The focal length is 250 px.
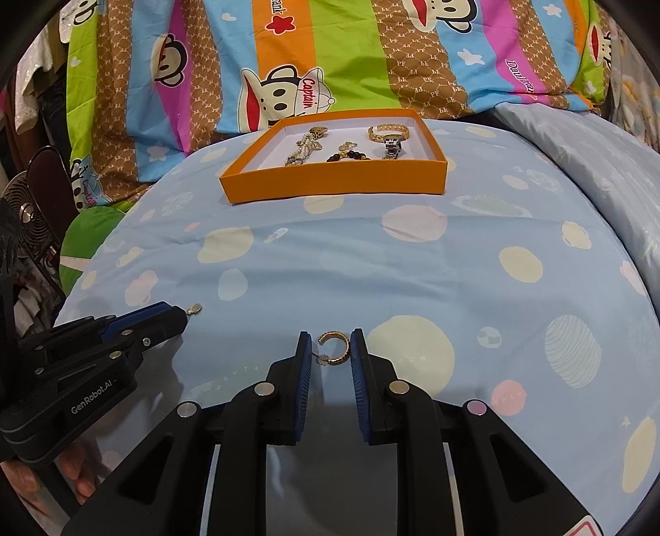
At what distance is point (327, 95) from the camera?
443 millimetres

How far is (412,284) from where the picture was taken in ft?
0.470

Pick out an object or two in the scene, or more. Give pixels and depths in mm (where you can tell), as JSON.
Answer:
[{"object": "small fan", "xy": [23, 206]}, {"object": "charm", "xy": [195, 308], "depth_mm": 160}, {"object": "orange tray", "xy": [330, 182], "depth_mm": 207}, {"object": "gold C-shaped hoop earring", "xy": [336, 349]}]

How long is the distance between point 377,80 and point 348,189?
400mm

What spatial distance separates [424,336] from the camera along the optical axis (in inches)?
4.77

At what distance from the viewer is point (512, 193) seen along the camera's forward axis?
18.7cm

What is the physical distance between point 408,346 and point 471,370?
0.114 ft

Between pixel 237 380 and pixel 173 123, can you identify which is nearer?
pixel 237 380

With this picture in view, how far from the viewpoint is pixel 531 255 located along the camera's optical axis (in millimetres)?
140

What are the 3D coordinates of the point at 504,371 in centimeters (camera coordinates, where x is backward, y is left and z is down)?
(-9.9, -8.5, 4.6)

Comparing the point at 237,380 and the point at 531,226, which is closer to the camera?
the point at 237,380

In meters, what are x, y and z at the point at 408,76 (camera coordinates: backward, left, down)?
(-0.390, -0.158, -0.415)

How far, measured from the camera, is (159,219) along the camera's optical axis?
26.5 cm

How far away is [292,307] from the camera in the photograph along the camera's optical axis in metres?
0.147

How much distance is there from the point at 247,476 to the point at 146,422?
0.398 ft

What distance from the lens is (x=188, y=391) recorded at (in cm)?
12.0

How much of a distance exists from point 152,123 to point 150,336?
0.649m

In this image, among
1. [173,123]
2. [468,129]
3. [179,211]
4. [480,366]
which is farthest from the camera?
[173,123]
